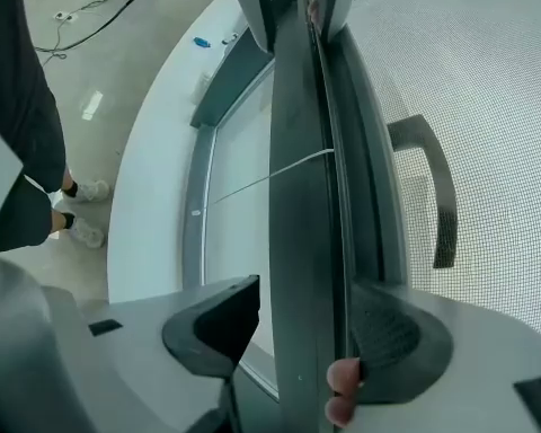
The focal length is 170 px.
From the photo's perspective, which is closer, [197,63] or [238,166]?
[238,166]

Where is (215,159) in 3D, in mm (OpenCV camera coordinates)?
(-238, -236, 695)

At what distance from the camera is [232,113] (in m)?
0.61

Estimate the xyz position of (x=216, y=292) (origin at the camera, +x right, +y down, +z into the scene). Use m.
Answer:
(-0.028, 0.039, 0.085)

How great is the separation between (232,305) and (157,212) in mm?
705

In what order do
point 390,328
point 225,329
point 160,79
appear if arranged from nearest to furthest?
point 390,328 → point 225,329 → point 160,79

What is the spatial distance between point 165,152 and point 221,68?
16.22 inches

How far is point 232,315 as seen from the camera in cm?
8.6

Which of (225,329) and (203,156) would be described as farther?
(203,156)

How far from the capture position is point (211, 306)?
0.07 meters

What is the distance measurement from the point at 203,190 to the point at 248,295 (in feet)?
2.25

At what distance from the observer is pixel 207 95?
528 millimetres

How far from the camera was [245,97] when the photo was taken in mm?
535

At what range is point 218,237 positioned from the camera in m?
0.62

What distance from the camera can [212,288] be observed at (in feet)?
0.29

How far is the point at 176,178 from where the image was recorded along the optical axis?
675 millimetres

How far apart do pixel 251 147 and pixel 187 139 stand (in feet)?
1.31

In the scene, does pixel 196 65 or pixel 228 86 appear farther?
pixel 196 65

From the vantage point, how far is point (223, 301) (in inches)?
3.13

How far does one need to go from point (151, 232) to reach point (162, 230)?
4.5cm

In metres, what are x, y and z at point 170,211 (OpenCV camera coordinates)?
(-0.408, -0.013, 0.666)

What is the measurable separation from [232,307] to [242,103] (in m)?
0.67

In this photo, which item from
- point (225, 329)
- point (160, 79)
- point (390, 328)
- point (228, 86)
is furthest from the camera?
point (160, 79)
